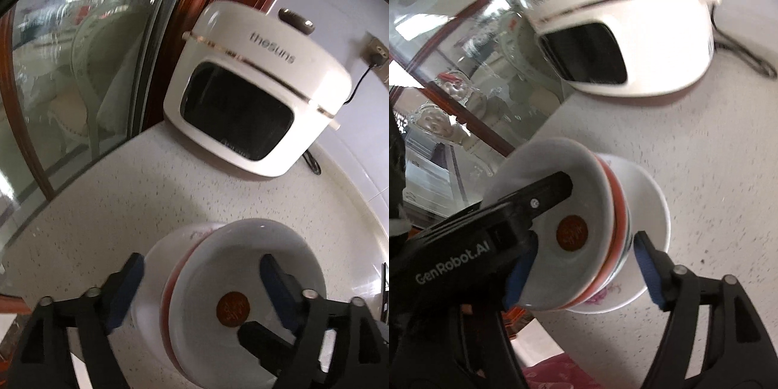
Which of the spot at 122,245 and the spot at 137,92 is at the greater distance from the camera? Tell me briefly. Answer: Farther: the spot at 137,92
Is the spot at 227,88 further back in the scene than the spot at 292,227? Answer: No.
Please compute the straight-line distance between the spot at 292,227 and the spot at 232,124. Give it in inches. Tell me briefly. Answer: It's about 6.6 inches.
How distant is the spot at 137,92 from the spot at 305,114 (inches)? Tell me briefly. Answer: Best guess: 14.0 inches.
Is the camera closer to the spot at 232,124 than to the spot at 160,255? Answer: No.
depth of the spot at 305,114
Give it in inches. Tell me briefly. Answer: It's 5.5 inches away.
